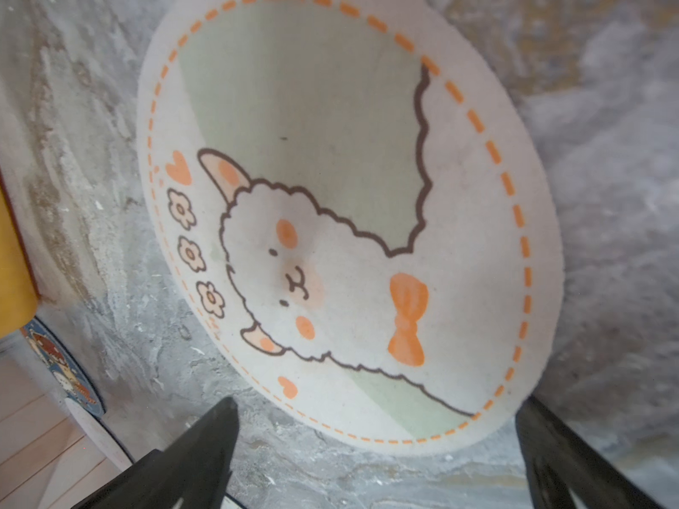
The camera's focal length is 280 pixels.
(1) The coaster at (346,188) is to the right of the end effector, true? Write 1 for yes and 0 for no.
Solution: 0
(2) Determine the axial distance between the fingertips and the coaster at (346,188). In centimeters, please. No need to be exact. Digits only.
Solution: 3
